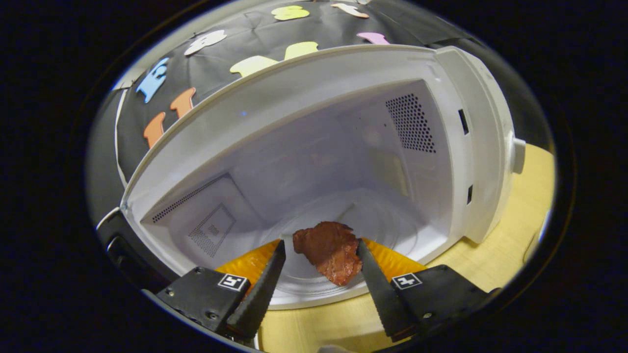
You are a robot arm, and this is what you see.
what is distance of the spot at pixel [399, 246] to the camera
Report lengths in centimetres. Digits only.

14.6

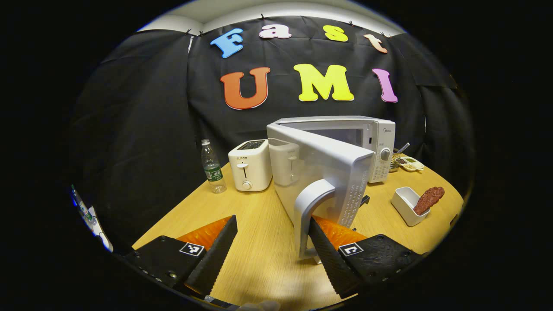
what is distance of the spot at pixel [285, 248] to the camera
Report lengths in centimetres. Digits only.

22.6

